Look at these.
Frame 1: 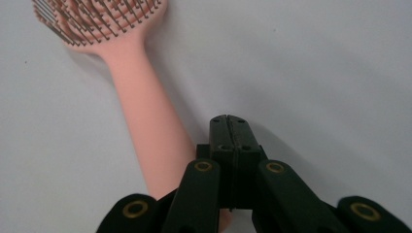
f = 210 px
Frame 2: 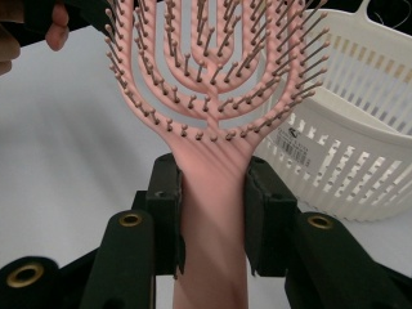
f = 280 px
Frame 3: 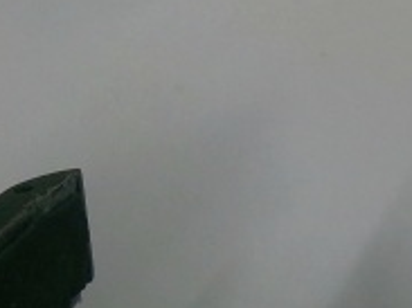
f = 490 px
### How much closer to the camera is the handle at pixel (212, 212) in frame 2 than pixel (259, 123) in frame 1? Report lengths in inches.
1.5

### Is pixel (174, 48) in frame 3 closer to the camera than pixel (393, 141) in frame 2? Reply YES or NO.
NO.

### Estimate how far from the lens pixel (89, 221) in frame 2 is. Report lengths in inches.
9.0

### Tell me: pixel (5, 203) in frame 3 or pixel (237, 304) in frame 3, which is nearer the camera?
pixel (5, 203) in frame 3

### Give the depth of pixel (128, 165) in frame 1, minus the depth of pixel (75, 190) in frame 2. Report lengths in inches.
-5.3

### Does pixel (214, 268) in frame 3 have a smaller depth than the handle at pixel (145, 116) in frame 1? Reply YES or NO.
NO.

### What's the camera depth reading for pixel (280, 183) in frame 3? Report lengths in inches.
6.2

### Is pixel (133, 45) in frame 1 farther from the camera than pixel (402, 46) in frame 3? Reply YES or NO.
NO.

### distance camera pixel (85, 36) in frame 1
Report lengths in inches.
4.8

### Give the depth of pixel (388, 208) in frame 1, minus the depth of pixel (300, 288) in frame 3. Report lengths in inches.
-1.4

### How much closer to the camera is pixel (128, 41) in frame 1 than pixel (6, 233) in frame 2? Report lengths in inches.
4.0

